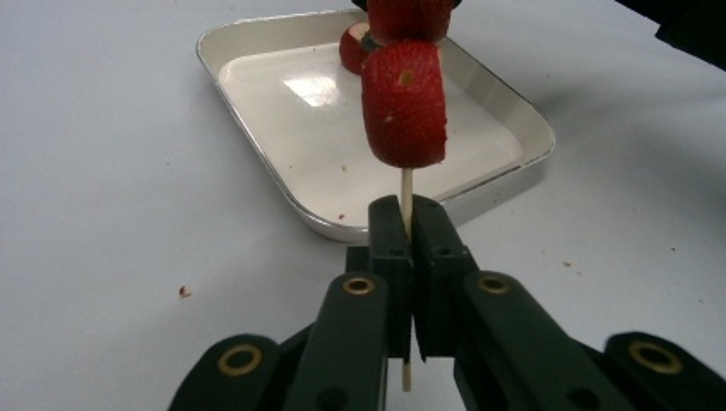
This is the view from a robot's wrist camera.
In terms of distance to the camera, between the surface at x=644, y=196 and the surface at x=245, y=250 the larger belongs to the surface at x=644, y=196.
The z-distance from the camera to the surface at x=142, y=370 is 0.11m.
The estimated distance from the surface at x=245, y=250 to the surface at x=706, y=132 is 0.32m.
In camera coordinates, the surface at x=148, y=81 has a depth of 0.19m.
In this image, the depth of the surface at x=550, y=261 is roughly 0.16m.
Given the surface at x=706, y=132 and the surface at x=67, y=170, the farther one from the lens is the surface at x=706, y=132.
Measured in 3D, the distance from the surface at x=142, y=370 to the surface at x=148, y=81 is 0.14m.
